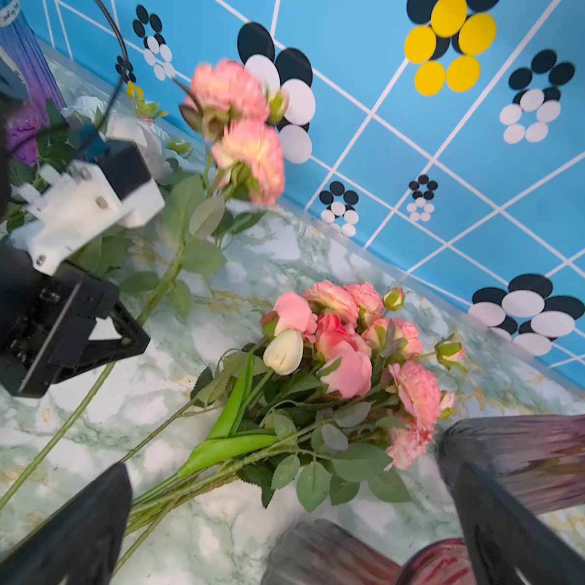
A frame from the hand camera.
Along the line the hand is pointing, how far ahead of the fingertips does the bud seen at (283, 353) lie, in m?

Something like 0.214 m.

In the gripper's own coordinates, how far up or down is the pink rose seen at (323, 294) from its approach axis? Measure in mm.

It's 107 mm down.

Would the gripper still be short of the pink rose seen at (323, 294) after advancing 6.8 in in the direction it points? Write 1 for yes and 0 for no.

1

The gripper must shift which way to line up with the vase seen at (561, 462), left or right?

Easy: right.

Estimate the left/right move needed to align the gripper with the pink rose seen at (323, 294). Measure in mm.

Best guess: 48 mm to the right.

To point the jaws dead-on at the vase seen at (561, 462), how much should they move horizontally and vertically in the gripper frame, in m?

Shift 0.245 m to the right and 0.173 m down.

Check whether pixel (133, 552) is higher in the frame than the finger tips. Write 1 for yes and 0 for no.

0.

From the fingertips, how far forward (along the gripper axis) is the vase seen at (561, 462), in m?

Around 0.142 m forward.

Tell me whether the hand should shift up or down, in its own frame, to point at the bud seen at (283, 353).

In the gripper's own frame, pointing straight at the bud seen at (283, 353) requires the gripper to move down.

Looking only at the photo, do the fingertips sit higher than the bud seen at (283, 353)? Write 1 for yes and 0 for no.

0.

